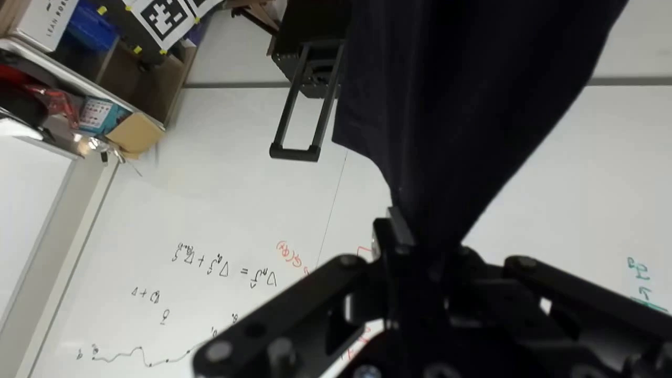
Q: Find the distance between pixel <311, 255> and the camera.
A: About 131 centimeters
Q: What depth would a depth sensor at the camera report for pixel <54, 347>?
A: About 173 centimeters
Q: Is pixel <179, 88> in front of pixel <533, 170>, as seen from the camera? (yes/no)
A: No
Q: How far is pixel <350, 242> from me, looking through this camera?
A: About 126 centimeters
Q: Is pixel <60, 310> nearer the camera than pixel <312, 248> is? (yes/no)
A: No
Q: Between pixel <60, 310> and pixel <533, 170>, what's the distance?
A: About 204 centimeters
